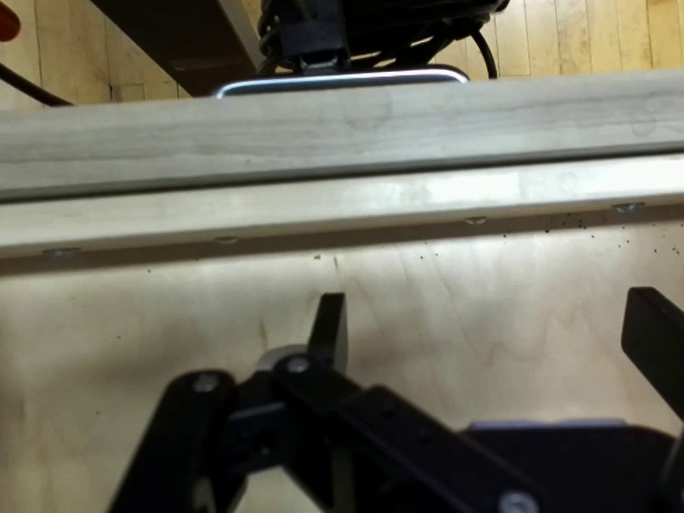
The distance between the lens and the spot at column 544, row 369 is 9.4 inches.
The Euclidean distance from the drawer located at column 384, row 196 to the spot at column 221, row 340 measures 5.1 inches.
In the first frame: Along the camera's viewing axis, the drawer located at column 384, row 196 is 5.9 inches out.
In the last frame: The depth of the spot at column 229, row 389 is 4.3 inches.
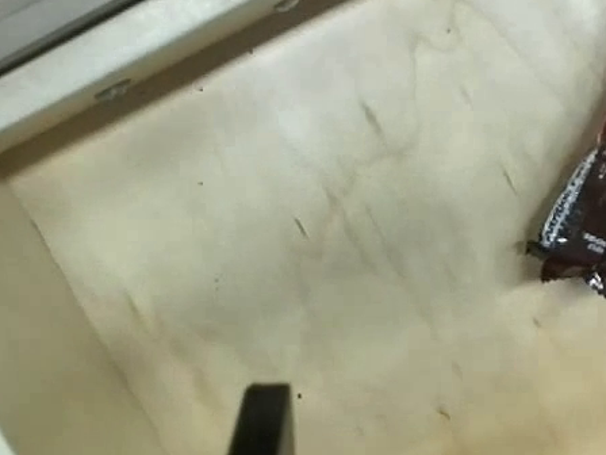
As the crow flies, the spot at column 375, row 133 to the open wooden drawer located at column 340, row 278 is 2.1 inches.
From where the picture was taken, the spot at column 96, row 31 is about 10.1 inches away.
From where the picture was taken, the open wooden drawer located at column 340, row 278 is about 14.0 inches away.
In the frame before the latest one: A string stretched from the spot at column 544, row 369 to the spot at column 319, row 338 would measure 6.0 inches.
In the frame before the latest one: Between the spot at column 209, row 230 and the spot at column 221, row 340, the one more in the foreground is the spot at column 209, row 230.
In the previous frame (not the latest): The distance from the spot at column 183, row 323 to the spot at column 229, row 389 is 5.7 inches.
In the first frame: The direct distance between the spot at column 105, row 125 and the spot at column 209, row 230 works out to 1.5 inches.
